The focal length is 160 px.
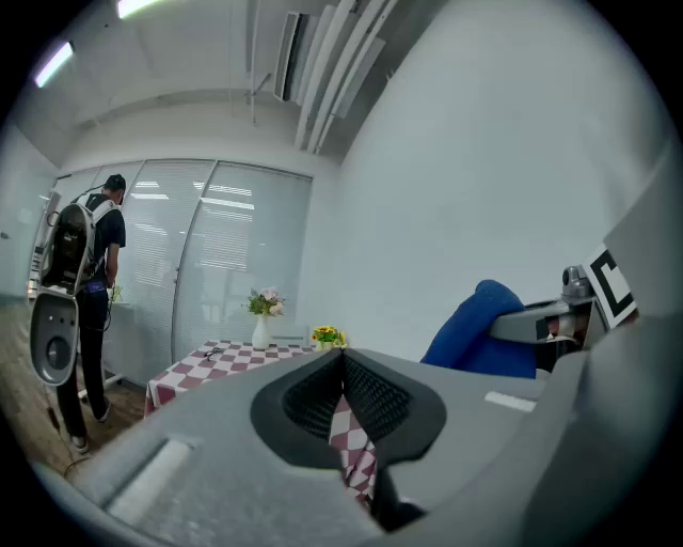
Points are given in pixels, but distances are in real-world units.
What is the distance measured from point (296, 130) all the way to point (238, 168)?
0.905 m

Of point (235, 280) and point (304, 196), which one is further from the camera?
point (304, 196)

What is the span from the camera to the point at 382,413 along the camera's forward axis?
6.4cm

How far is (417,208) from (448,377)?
59.1cm

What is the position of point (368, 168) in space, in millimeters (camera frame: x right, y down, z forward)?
(187, -710, 973)

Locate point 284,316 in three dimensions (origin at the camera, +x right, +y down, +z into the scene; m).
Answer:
(-0.480, 0.372, 1.299)

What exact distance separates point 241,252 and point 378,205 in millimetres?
1165

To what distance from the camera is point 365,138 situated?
3.643 ft

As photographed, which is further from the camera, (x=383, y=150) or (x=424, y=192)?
(x=383, y=150)

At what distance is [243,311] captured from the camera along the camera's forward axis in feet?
3.917

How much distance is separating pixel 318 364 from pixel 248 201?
169.9 centimetres

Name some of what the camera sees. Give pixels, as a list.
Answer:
- windows (215, 268)
- backpack (67, 245)

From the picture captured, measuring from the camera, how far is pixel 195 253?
1.105m

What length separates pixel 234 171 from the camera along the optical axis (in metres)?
1.324

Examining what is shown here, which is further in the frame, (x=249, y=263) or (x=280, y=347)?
(x=249, y=263)

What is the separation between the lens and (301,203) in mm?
1526

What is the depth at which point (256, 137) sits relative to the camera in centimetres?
141.7

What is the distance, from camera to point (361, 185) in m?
1.050
